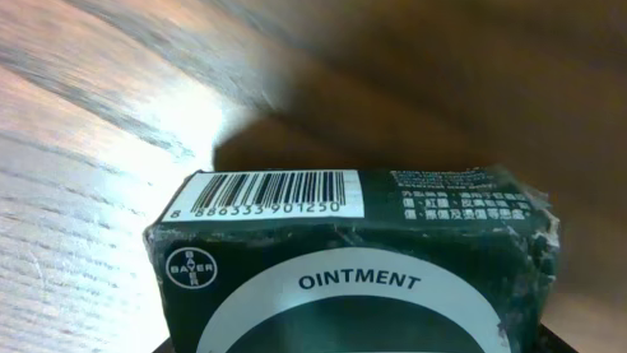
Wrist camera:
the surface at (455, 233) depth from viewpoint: 6.0 centimetres
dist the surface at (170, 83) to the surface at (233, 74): 1.3 centimetres
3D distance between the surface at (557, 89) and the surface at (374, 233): 4.6 centimetres
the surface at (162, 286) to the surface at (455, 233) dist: 4.6 centimetres
